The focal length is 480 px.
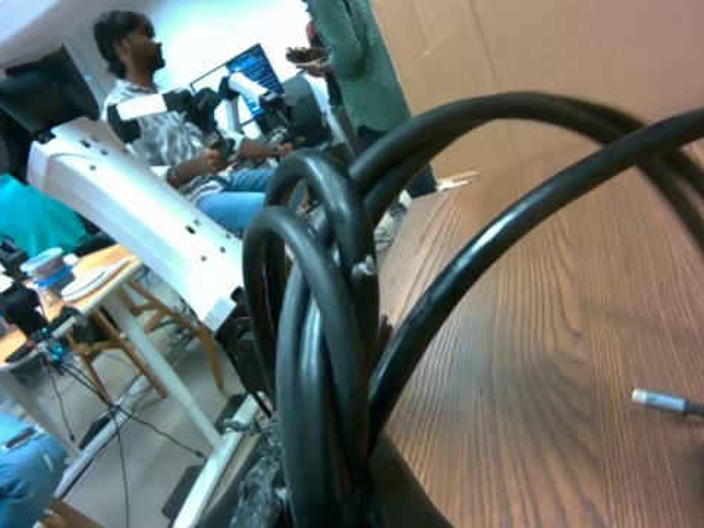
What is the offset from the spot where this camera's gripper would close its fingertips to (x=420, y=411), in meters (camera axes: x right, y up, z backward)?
(0.064, -0.099, -0.338)

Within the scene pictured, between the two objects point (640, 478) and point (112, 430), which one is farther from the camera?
point (112, 430)

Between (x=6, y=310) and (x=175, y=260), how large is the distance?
1.162m

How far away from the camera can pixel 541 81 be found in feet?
2.517

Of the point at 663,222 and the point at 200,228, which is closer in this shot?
the point at 200,228

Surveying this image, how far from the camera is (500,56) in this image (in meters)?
0.766

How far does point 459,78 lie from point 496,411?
23.33 inches

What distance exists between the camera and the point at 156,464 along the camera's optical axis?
76.48 inches

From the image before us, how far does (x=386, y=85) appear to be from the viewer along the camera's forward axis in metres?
2.115

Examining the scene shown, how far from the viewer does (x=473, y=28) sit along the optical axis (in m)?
0.760

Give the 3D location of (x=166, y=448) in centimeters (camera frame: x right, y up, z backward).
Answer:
(-79.7, -79.0, -201.8)

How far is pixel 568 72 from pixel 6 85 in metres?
0.744

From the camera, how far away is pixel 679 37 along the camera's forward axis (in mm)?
702

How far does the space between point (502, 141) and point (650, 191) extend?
291 millimetres

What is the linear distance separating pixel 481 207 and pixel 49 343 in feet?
3.862

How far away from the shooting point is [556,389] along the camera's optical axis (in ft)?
1.274

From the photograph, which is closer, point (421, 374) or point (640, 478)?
point (640, 478)

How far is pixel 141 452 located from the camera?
2.060m

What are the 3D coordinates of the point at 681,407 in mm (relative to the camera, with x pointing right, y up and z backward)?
(225, -98, -329)

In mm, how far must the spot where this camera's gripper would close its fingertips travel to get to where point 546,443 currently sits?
309

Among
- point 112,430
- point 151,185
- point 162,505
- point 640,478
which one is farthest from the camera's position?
point 112,430

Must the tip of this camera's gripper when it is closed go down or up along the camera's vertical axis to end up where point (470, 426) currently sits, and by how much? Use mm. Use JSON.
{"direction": "down", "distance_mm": 99}

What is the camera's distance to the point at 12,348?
1316 millimetres

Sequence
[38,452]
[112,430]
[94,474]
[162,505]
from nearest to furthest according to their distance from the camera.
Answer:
[38,452], [162,505], [94,474], [112,430]

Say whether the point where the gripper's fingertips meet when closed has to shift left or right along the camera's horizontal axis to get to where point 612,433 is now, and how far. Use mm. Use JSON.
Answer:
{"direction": "right", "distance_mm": 184}

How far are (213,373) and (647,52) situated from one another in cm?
215.7

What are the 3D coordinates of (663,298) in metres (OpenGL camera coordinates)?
(0.273, -0.030, -0.423)
